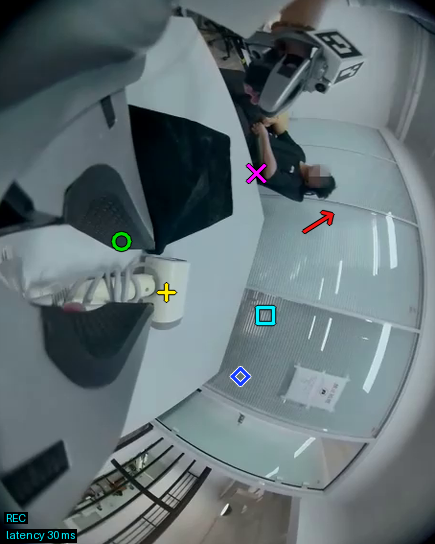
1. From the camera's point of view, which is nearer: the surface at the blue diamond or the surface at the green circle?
The surface at the green circle
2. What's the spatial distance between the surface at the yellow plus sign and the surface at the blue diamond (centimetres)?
Approximately 128.9 centimetres
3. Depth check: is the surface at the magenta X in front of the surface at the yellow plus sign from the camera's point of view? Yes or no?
No
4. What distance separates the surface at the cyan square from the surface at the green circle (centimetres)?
Approximately 123.7 centimetres
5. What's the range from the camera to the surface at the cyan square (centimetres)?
Approximately 116.8 centimetres
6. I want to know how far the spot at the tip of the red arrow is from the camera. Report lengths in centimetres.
Approximately 115.7 centimetres
